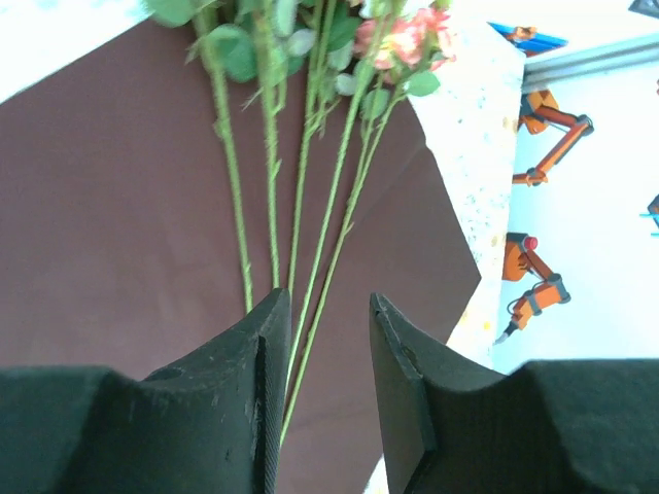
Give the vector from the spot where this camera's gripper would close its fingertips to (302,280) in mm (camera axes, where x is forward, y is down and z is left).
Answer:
(268, 15, 25)

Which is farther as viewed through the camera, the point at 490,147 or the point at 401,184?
the point at 490,147

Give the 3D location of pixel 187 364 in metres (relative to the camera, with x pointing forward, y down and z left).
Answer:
(0.082, 0.024, 0.028)

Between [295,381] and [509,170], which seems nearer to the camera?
[295,381]

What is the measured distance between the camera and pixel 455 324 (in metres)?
0.628

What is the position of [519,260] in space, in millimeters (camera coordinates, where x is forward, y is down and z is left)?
(770, 25, -372)

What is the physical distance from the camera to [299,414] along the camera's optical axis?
1.415 ft

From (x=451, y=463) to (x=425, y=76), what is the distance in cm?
43.8

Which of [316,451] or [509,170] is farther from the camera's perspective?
[509,170]

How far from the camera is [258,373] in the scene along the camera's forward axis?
0.322 feet

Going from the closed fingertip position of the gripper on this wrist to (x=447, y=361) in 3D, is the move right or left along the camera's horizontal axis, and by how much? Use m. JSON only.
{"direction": "right", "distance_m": 0.025}

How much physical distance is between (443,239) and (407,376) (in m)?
0.520

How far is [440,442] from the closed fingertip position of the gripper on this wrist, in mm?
81

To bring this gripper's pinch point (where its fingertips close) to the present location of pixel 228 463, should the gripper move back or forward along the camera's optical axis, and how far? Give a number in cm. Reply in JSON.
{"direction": "back", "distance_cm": 7.4}

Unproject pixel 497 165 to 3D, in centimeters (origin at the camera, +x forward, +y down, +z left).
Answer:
(66.7, -13.7, -28.6)

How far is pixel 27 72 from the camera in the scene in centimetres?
25.4

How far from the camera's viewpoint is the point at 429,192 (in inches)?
21.61

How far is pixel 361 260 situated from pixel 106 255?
0.272 m

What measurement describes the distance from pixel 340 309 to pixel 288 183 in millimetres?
156

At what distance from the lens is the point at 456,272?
616mm

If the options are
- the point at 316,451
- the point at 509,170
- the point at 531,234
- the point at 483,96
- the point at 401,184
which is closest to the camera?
the point at 316,451

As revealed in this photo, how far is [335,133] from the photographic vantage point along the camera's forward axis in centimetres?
42.8

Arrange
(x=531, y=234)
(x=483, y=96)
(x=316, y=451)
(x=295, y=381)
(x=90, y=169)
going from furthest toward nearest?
(x=531, y=234) → (x=483, y=96) → (x=316, y=451) → (x=295, y=381) → (x=90, y=169)

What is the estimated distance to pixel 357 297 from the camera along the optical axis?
0.475 m

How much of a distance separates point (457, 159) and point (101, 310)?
494 millimetres

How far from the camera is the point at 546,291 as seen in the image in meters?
0.731

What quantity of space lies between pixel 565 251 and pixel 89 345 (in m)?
0.733
